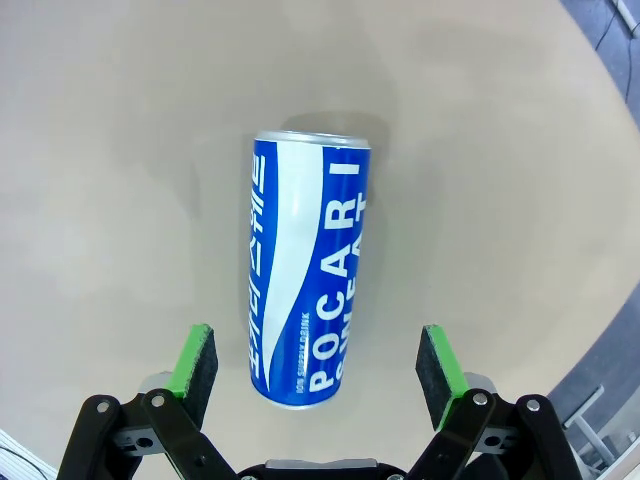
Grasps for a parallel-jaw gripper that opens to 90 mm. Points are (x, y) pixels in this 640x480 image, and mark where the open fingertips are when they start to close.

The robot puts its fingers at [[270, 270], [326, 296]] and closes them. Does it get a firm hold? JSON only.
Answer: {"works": false, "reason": "too_narrow"}

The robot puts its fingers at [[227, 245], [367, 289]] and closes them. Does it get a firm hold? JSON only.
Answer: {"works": true}

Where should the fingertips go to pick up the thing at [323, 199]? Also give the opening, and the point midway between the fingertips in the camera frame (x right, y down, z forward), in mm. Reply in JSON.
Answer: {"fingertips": [[230, 265], [369, 270]], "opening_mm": 70, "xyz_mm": [-10, 11, 179]}

